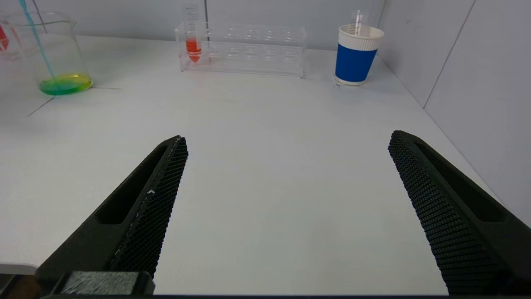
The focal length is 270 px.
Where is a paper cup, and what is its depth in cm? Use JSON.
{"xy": [356, 47], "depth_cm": 45.1}
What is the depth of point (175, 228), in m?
0.245
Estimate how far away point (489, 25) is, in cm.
32.4
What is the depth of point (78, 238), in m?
0.072
